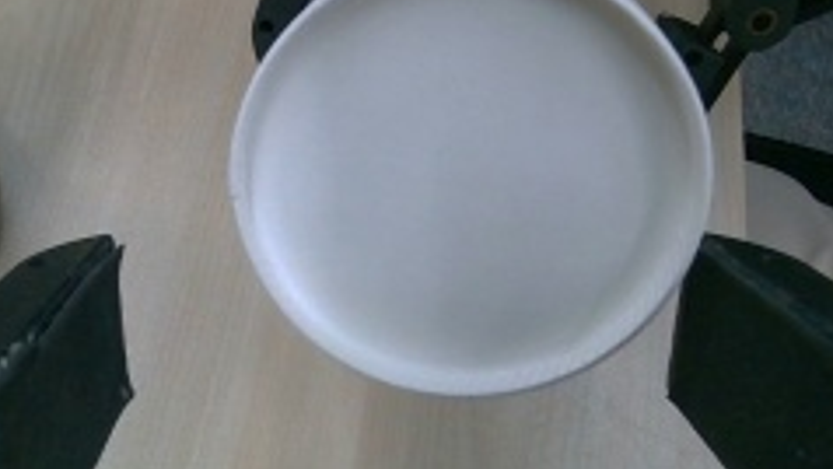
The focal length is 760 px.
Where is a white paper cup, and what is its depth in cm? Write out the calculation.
Location: (470, 169)
Edge pixels: (274, 292), (651, 25)
Span in the image = sqrt((651 - 274)^2 + (292 - 25)^2) = 462 px
Physical span: about 5.4 cm
Distance = focal length * physical span / span in the image = 760 * 5.4 / 462 = 8.9 cm
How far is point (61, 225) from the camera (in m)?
0.21
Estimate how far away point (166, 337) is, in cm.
20.0
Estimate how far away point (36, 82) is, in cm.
22.5
